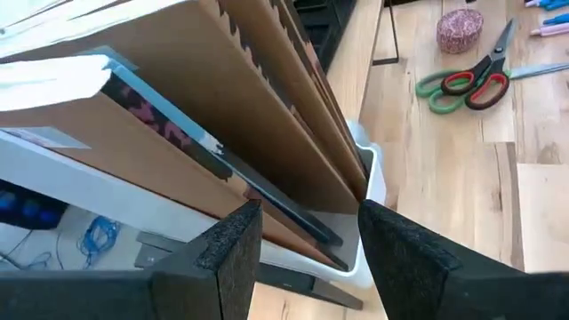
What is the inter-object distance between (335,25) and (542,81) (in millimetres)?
292

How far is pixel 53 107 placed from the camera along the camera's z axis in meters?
0.069

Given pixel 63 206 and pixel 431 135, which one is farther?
pixel 63 206

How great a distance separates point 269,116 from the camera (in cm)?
11.7

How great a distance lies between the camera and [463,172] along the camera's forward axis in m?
0.369

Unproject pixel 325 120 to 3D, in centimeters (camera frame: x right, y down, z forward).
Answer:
(1.8, -2.0, 13.7)

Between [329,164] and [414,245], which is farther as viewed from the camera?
[329,164]

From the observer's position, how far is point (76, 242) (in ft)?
5.848

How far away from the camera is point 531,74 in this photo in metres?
0.393

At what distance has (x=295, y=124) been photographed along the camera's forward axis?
0.121m

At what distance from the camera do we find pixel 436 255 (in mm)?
64

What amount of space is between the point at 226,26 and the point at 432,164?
380 mm

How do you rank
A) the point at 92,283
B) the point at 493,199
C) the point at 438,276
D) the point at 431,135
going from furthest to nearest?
the point at 431,135
the point at 493,199
the point at 438,276
the point at 92,283

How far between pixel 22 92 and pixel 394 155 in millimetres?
412

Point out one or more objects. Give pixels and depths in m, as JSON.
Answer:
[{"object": "brown folders", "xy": [267, 116], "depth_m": 0.117}]

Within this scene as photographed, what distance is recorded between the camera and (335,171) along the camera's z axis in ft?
0.562

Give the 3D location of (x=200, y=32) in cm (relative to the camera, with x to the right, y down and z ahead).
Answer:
(-2.4, -3.7, 8.1)
